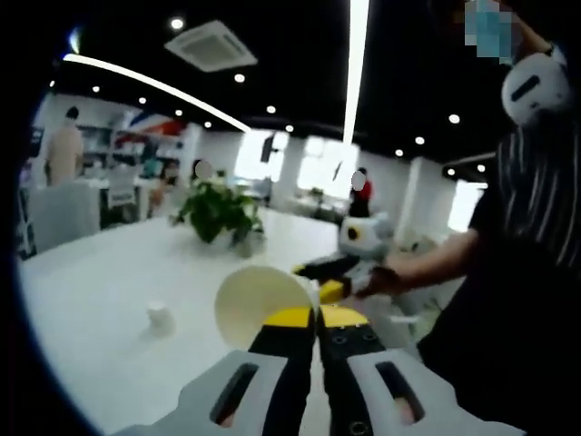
Check the photo: how much farther is the point at <172, 341> than the point at <227, 371>?
=> 0.25 m
Check the photo: how much farther is the point at <201, 141> than the point at <165, 114>?
=> 1.70 m
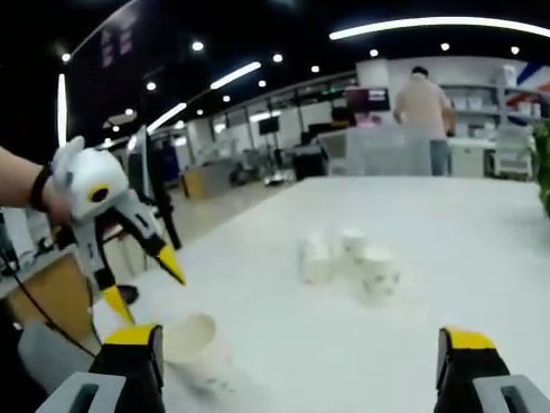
Check the photo: how much farther is the point at <366, 89> than the point at <406, 253>?
=> 2.22 m
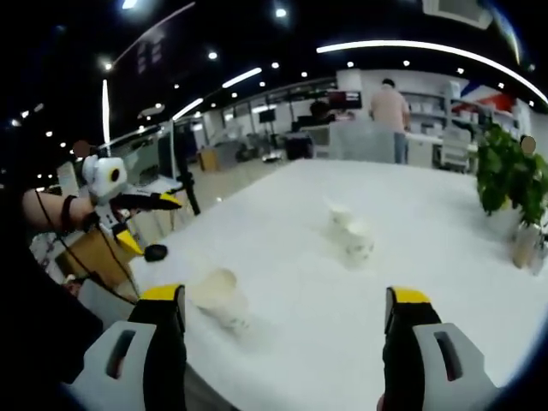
Check the photo: how much farther is the point at <170, 273> than the point at <354, 277>?
=> 0.07 m
